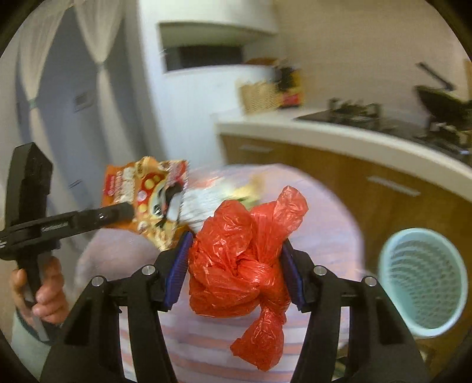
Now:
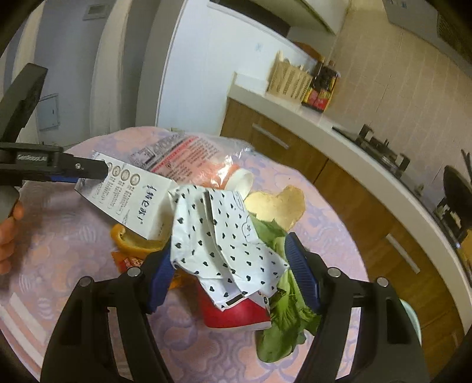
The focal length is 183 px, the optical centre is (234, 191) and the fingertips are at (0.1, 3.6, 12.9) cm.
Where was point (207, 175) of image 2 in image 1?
[200, 189]
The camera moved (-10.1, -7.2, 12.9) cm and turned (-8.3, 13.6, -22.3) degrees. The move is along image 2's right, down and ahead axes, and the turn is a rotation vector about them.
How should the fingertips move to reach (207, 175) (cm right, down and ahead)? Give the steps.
In image 1: (200, 189)
Lens distortion: small
With the camera's turn undone = (200, 189) rotated by (8.3, -13.6, 22.3) degrees = (161, 139)
Disparity in x = 161 - 207 = -46 px
Pixels from centre = 161 - 234 = -73 px
Depth = (focal length * move right - pixels from centre * move ahead) / disparity = (183 * (-10.1) - (-73) * 12.9) / (-46) = (-1848.3 - (-941.7)) / (-46) = -906.6 / (-46) = 19.7 cm
Right of the camera = (x - centre x) * depth / focal length = (207 - 234) * 19.7 / 183 = -2.9 cm
Down from the camera = (y - centre y) * depth / focal length = (175 - 191) * 19.7 / 183 = -1.7 cm
From the fingertips = (right, down, depth) - fingertips = (-2.9, -1.7, 19.7) - (0.1, 3.6, 12.9) = (-3.0, -5.3, 6.8) cm
Would the fingertips close on that exact spot? no
